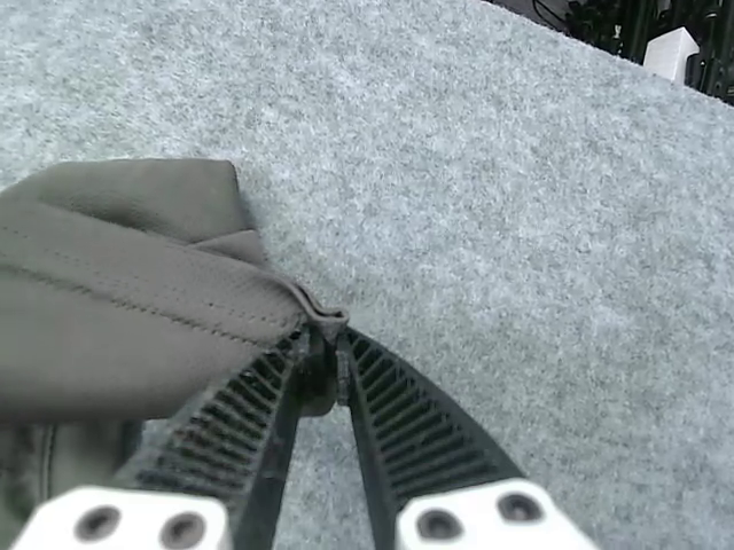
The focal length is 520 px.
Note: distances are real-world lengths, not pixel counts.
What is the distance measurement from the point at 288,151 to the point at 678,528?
0.184m

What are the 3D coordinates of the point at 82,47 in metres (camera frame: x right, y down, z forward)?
(-0.110, -0.089, 0.207)

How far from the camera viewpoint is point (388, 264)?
0.614ft

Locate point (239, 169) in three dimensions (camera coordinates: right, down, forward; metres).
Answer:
(-0.046, -0.039, 0.197)

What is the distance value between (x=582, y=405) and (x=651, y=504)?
0.037 metres

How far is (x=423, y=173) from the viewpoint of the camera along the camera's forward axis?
0.197 metres

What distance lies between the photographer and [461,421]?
0.322 ft

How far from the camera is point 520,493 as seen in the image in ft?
0.261

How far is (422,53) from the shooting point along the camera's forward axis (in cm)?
21.0

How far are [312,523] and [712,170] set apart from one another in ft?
0.635

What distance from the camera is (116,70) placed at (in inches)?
8.08

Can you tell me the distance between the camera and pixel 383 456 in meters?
0.092

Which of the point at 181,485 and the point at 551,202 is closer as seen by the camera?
the point at 181,485

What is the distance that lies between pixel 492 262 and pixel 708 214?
8.4 cm

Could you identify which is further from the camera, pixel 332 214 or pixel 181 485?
pixel 332 214

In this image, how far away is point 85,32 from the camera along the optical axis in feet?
0.684

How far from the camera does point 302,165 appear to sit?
0.648ft

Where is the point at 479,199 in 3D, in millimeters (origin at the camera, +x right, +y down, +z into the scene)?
(44, -27, 194)

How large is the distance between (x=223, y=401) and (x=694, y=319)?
16.5 centimetres

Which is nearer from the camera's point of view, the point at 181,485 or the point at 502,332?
the point at 181,485

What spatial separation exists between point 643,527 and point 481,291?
0.090m
